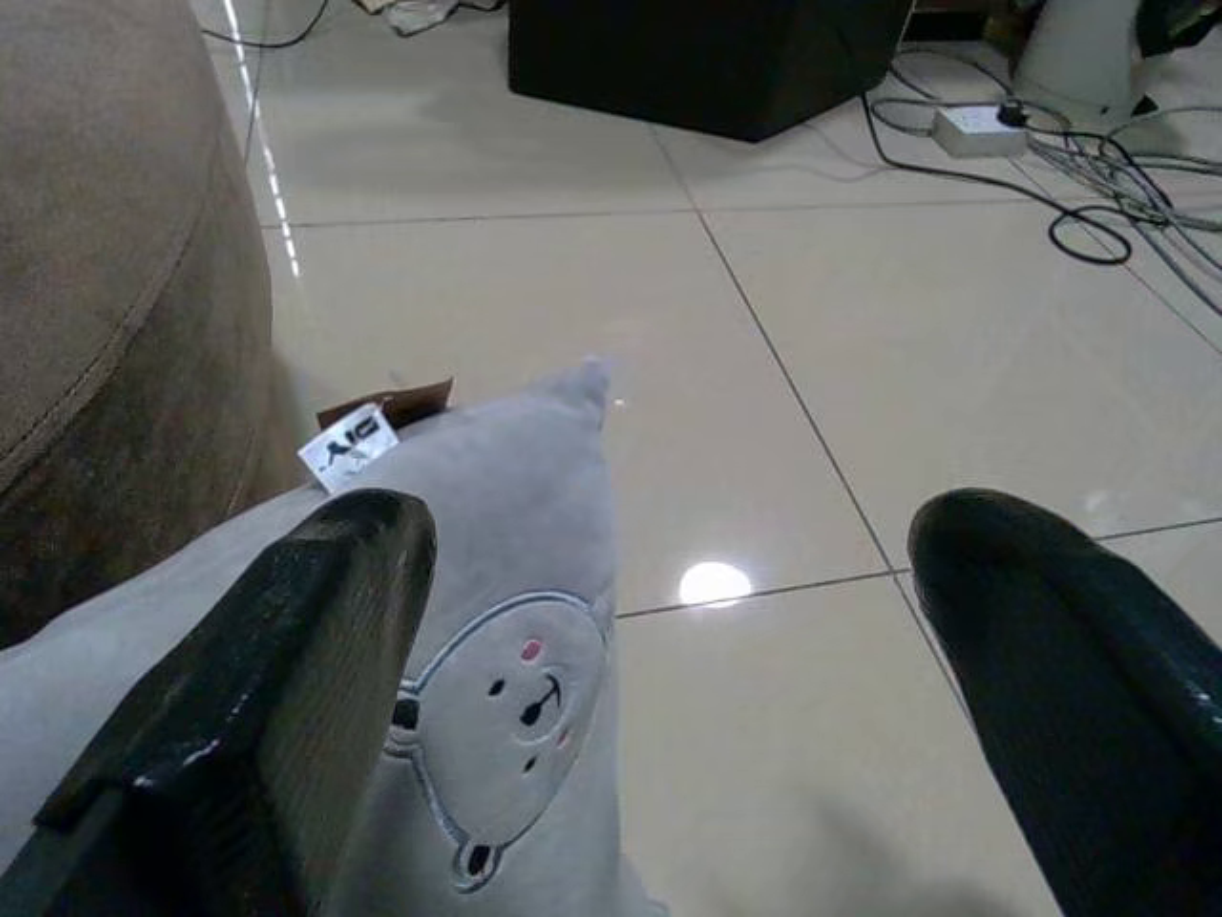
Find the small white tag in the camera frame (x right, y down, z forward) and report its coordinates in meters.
(-0.080, -0.007, 0.242)
